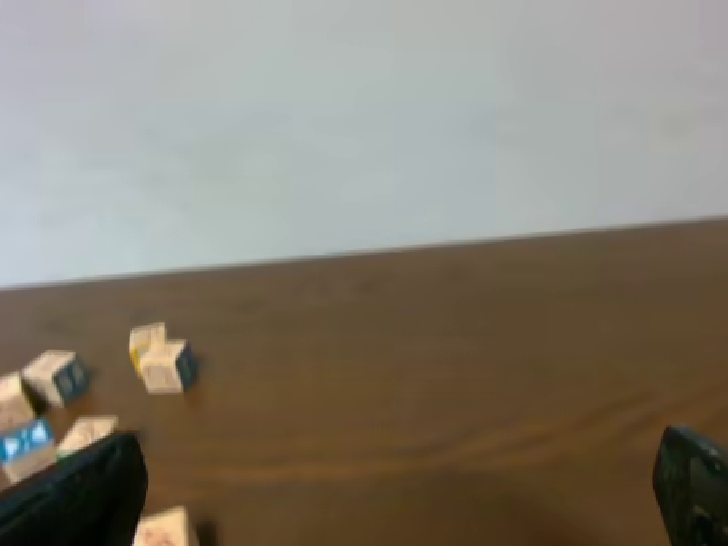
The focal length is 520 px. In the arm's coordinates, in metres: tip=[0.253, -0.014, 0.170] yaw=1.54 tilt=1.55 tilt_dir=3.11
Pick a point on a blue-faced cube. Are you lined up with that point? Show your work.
Blue-faced cube: pixel (53, 374)
Going straight down, the gripper lands: below the picture
Error right in the picture: about -0.277 m
Error up in the picture: about 0.252 m
Picture right, in the arm's axes = (cos(yaw), sin(yaw)) = (cos(1.54), sin(1.54)) = (0.031, 1.000)
Picture up, in the arm's axes = (-sin(yaw), cos(yaw)) = (-1.000, 0.031)
Move = error right * picture right + error up * picture up = -0.277 * (0.031, 1.000) + 0.252 * (-1.000, 0.031) = (-0.261, -0.269) m
New position = tip + move = (0.253, -0.014) + (-0.261, -0.269) = (-0.008, -0.283) m
Distance to move = sqrt((-0.261)^2 + (-0.269)^2) = 0.375 m
Lined up (within 0.02 m)? 0.375 >= 0.02, so no
